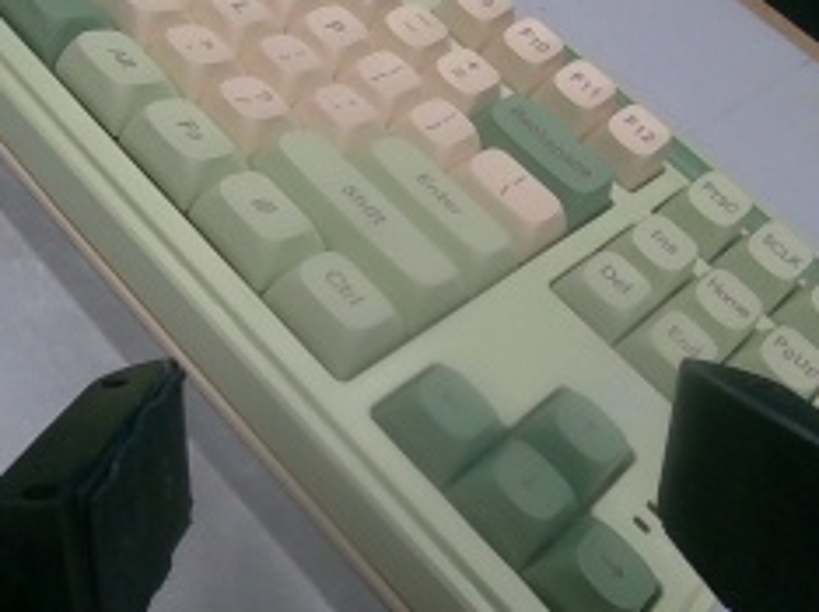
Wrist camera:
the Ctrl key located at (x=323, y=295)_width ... 2.2 cm
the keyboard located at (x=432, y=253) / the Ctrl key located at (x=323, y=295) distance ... 2.7 cm
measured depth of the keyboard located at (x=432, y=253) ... 15.3 cm
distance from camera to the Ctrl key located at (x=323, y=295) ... 13.9 cm
